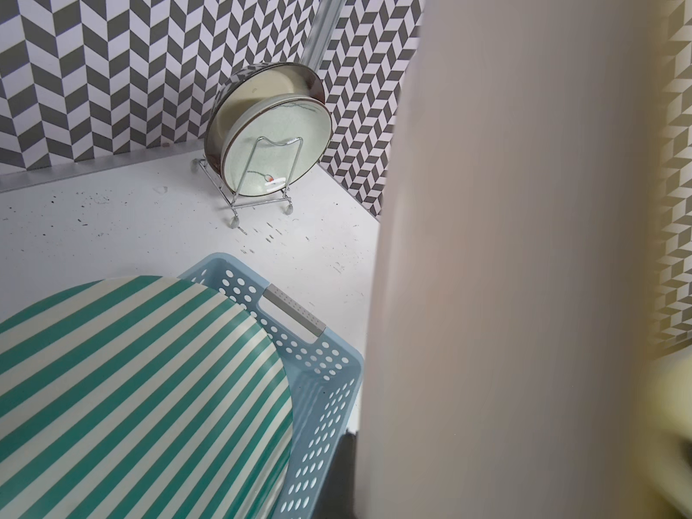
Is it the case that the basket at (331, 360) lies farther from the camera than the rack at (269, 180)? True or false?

False

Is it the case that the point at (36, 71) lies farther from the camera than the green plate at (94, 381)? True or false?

True

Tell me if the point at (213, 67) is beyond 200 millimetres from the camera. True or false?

True

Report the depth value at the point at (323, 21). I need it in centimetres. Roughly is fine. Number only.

57

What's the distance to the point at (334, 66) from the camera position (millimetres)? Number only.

609

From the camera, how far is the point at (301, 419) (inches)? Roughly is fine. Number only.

13

